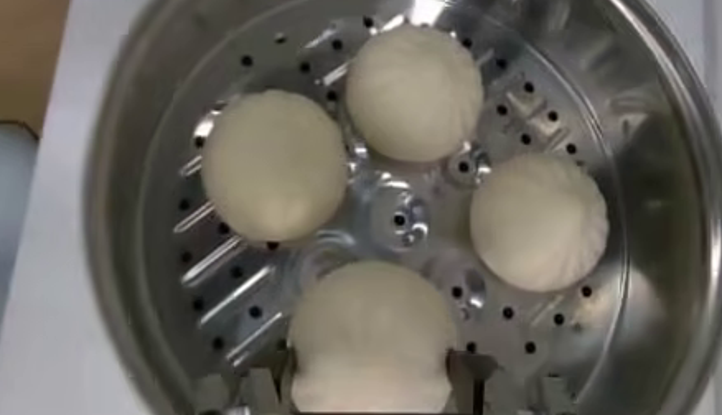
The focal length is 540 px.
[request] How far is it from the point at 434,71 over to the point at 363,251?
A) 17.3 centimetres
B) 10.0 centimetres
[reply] B)
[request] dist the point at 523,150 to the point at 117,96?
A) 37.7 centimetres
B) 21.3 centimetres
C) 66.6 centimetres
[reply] B)
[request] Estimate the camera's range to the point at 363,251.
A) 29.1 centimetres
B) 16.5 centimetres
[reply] A)
